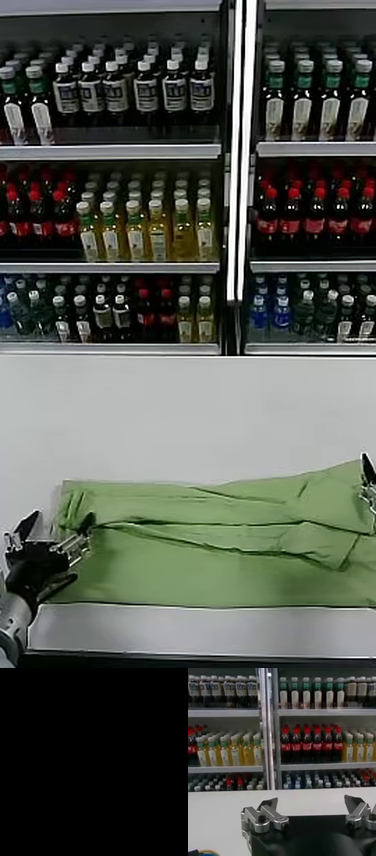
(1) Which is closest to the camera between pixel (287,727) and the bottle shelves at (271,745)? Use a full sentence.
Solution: Comparing pixel (287,727) and the bottle shelves at (271,745), the smaller distance from the camera belongs to the bottle shelves at (271,745).
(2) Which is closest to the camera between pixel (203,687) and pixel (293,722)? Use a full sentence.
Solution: Comparing pixel (203,687) and pixel (293,722), the smaller distance from the camera belongs to pixel (203,687).
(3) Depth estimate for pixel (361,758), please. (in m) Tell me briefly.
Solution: Measured from the camera, pixel (361,758) is 1.105 m away.
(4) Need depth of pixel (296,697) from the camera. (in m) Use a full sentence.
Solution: The estimated depth of pixel (296,697) from the camera is 1.080 m.
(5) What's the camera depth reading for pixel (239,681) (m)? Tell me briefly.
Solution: Pixel (239,681) sits 1.105 m from the camera.
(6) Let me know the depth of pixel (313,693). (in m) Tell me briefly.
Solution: Pixel (313,693) sits 1.086 m from the camera.
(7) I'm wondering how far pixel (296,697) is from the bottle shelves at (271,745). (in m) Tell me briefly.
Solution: Straight-line distance, the bottle shelves at (271,745) to pixel (296,697): 0.356 m.
